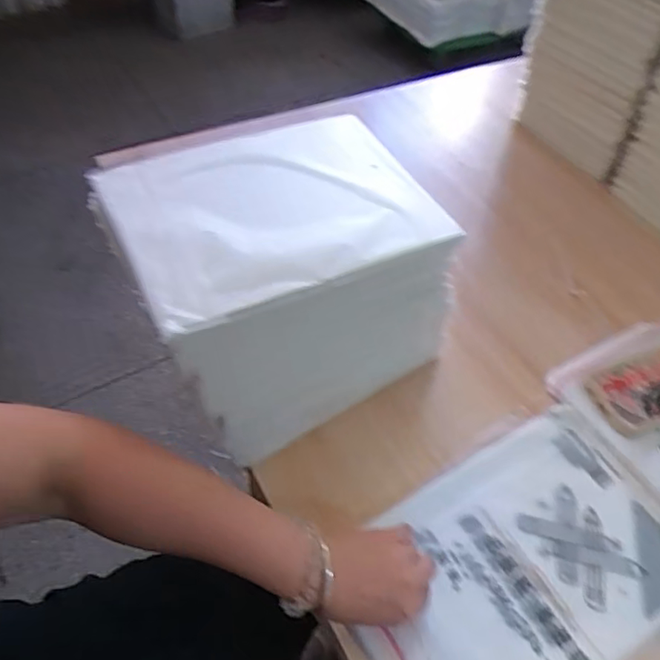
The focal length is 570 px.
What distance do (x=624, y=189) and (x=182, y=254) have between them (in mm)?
750

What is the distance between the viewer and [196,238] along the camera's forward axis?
42.5 centimetres

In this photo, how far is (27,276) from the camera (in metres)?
1.52

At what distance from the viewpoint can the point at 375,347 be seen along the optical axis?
0.55 m

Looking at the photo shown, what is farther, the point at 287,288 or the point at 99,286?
the point at 99,286

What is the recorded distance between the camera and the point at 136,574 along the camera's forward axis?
21.87 inches

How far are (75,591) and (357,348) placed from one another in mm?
346

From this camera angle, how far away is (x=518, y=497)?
1.846ft

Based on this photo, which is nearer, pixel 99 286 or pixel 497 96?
pixel 497 96

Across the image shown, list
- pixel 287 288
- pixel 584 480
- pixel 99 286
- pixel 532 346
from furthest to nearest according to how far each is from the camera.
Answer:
pixel 99 286 → pixel 532 346 → pixel 584 480 → pixel 287 288

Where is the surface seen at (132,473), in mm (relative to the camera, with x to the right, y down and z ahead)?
(-133, 97, 385)

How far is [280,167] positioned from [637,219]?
0.64 metres

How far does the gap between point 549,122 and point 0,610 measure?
0.97 meters

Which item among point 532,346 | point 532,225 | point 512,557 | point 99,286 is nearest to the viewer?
point 512,557

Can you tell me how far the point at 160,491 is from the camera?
15.39 inches

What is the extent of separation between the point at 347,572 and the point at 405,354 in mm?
246

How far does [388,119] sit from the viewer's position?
952 millimetres

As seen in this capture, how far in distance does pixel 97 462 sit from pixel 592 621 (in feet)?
1.42

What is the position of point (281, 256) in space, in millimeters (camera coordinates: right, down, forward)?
(-37, -55, 433)

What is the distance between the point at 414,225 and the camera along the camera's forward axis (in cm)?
47.7

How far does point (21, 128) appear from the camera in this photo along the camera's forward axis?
1.68 m

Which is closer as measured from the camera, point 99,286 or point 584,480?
point 584,480

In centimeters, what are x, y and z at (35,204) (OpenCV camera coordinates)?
(-80.7, -34.5, 156.9)
